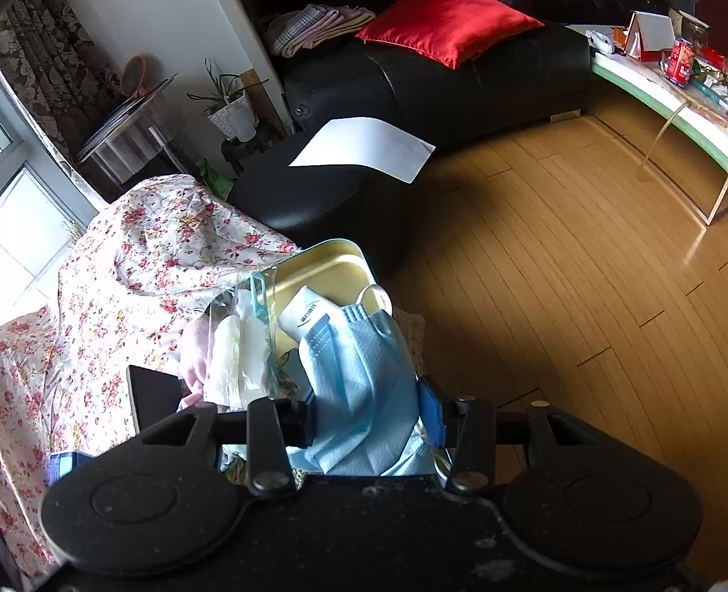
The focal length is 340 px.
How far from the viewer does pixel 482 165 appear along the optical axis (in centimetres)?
93.9

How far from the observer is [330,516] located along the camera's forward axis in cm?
4.8

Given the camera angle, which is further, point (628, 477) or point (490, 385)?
point (490, 385)

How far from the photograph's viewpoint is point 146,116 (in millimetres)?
652

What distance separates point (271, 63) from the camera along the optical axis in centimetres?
91.6

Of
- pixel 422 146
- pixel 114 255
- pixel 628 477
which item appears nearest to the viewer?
pixel 628 477

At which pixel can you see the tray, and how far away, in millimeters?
[328, 269], 377 millimeters

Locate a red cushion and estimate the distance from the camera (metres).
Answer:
(446,27), 0.681 metres

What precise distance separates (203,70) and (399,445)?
1.188 metres

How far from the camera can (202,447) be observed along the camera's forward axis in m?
0.065

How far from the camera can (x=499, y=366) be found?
2.102ft

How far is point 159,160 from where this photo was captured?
2.472 ft

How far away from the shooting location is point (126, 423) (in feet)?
1.069

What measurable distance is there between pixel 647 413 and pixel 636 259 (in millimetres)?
385

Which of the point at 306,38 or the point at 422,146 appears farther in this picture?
the point at 306,38

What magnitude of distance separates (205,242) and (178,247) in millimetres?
46

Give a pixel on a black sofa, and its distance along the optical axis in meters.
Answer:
(432, 82), 0.750 meters

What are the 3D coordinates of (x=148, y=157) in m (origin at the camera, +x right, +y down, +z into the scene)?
(-0.607, -0.386, 0.711)

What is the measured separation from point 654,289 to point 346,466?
842 millimetres

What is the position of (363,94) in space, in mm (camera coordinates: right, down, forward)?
(-24, -522, 753)
